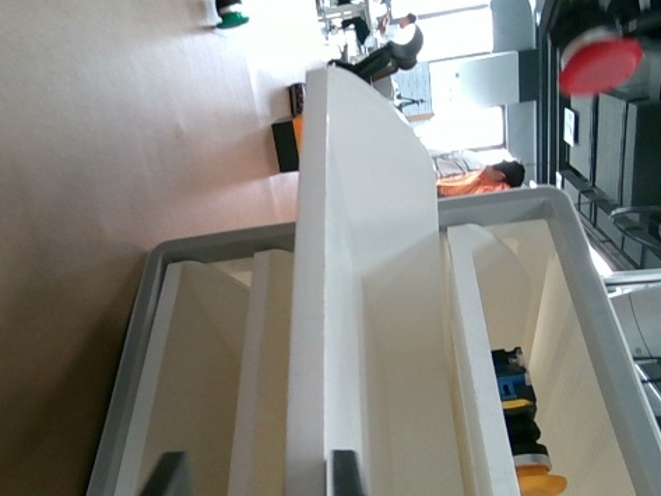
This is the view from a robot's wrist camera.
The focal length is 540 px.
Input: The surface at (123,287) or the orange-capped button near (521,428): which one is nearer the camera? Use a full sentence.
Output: Out of the surface at (123,287) and the orange-capped button near (521,428), closest to the camera is the orange-capped button near (521,428).
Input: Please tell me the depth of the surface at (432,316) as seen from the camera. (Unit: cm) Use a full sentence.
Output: Along the camera's viewing axis, the surface at (432,316) is 37.0 centimetres out.
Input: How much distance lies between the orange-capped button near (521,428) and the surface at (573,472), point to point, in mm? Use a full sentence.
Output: The actual distance between the orange-capped button near (521,428) and the surface at (573,472) is close to 75 millimetres.
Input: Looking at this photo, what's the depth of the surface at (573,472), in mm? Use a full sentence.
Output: The distance between the lens and the surface at (573,472) is 337 millimetres.
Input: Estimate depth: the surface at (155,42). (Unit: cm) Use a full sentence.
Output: In this image, the depth of the surface at (155,42) is roughly 44.0 centimetres.
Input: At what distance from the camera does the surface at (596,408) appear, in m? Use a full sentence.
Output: The camera is separated from the surface at (596,408) by 0.302 metres.
